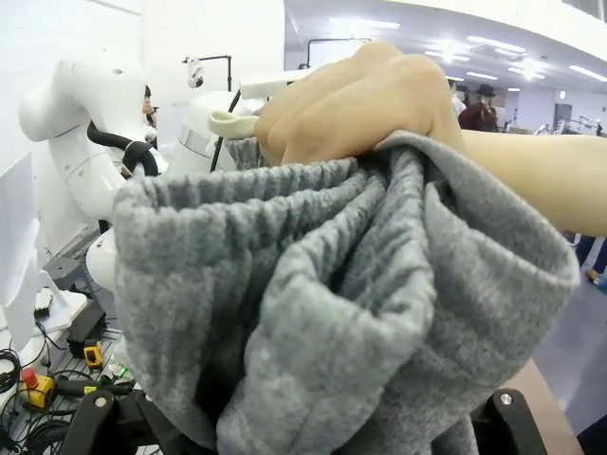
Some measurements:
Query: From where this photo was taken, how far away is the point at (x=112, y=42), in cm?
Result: 290.2 cm, roughly.
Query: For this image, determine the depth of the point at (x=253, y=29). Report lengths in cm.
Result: I'd say 339.0 cm.
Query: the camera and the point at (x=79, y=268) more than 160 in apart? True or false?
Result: false
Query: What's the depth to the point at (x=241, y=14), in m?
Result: 3.296 m from the camera.
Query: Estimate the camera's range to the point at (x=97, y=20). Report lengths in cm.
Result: 256.4 cm, roughly.
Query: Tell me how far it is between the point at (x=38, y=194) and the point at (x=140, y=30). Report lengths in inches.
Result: It comes to 94.2 in.
